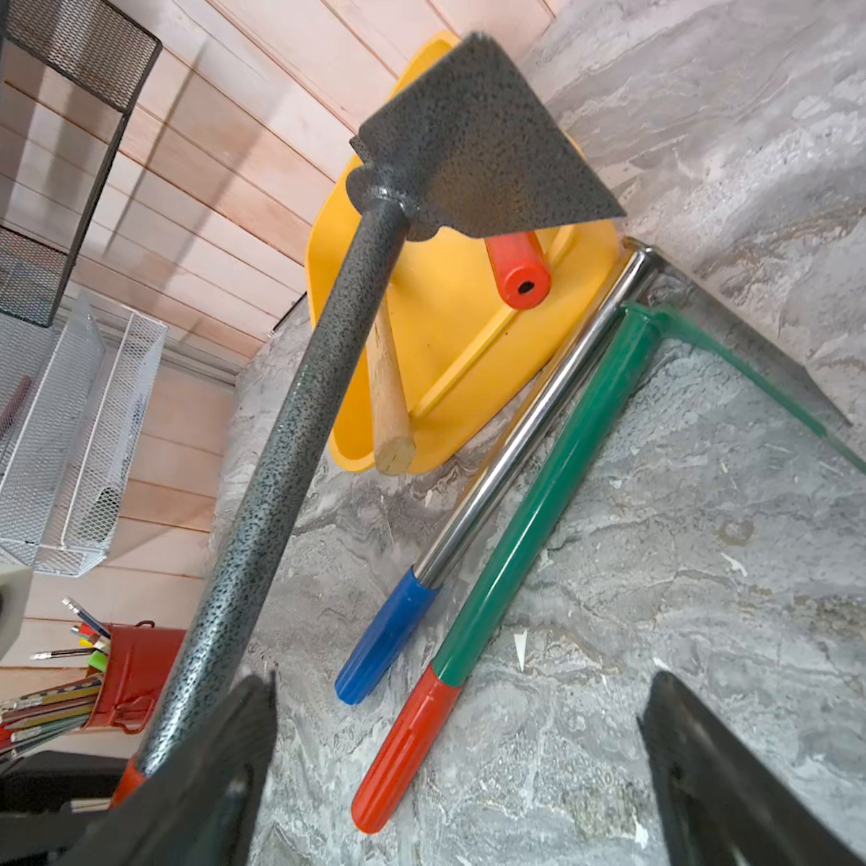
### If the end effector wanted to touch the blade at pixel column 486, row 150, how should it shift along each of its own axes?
0.7 cm right, 9.3 cm up and 14.0 cm forward to get there.

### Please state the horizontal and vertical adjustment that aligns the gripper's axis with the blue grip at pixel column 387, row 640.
The in-plane displacement from the gripper axis to the blue grip at pixel column 387, row 640 amounts to 5.5 cm left and 19.5 cm down.

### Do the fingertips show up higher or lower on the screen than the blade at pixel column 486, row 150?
In the 2D image, the fingertips appear lower than the blade at pixel column 486, row 150.

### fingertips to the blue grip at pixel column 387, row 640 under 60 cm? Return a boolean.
true

